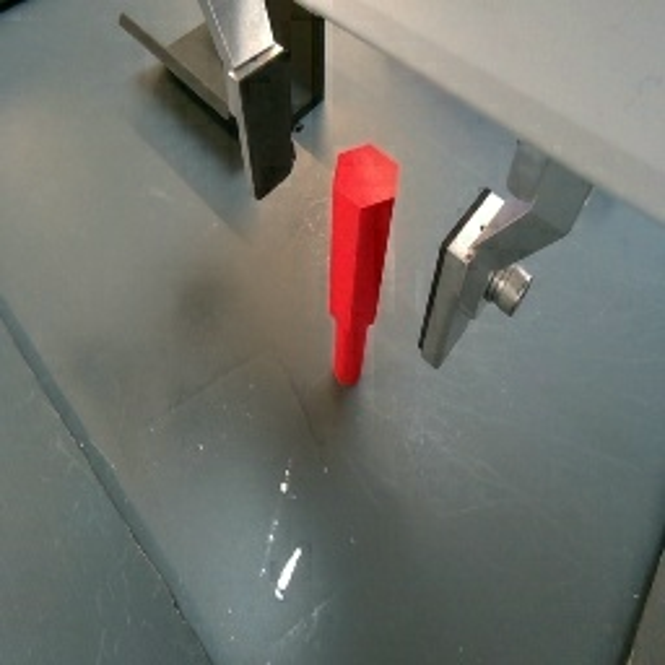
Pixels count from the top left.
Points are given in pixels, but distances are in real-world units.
The distance of the spot at (185, 489) from the spot at (162, 144) is about 189 millimeters.
The distance of the spot at (248, 385) from the spot at (198, 453) is about 35 millimeters.
The distance of the spot at (198, 513) from the spot at (409, 146) is about 222 millimeters.
